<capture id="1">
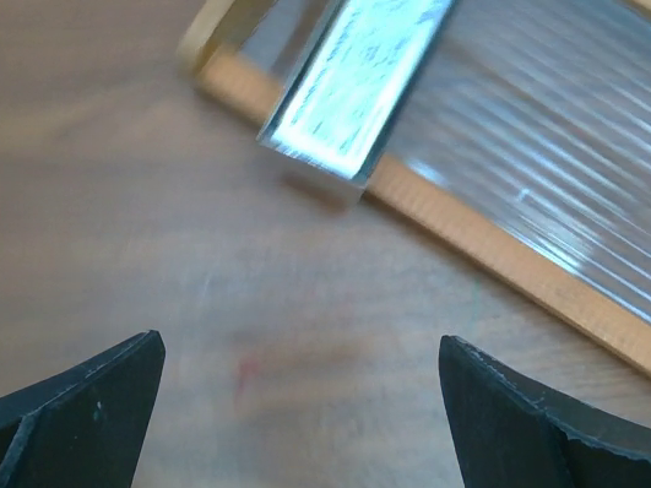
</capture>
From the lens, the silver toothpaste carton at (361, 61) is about 19.9 centimetres away.
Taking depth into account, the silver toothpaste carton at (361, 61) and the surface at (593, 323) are 16.7 centimetres apart.
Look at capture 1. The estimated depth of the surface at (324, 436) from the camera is 24.0 centimetres.
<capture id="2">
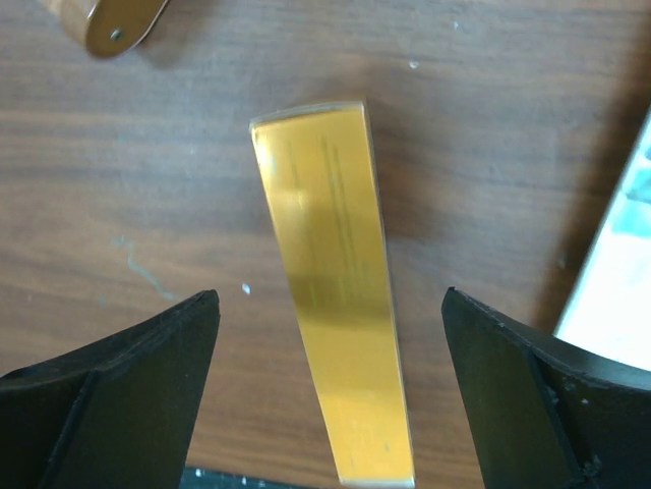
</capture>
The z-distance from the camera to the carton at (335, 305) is 16.1 centimetres.
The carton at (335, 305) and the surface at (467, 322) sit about 5.6 centimetres from each other.
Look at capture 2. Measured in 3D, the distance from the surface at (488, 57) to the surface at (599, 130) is 5.8 centimetres.
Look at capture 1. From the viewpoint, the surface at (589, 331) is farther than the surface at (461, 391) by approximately 11.0 centimetres.
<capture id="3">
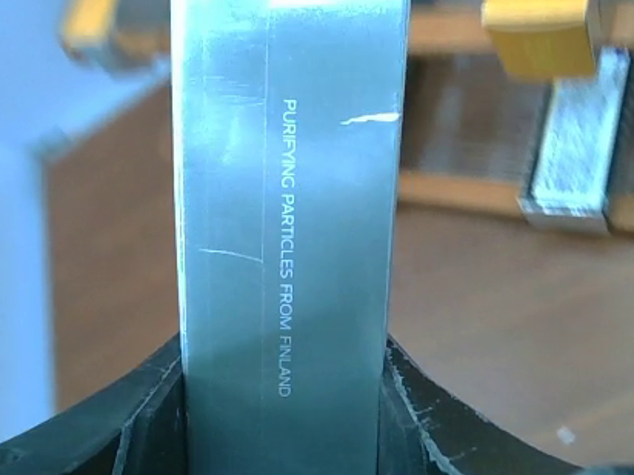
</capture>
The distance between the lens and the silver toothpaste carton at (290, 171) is 10.1 centimetres.
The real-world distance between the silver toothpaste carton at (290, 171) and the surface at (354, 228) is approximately 1.5 centimetres.
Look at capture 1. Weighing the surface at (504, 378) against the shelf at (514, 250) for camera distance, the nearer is the surface at (504, 378).
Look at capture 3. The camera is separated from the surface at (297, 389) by 10.9 centimetres.
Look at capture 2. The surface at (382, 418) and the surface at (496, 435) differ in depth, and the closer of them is the surface at (496, 435).
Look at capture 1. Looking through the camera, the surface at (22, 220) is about 24.7 centimetres away.
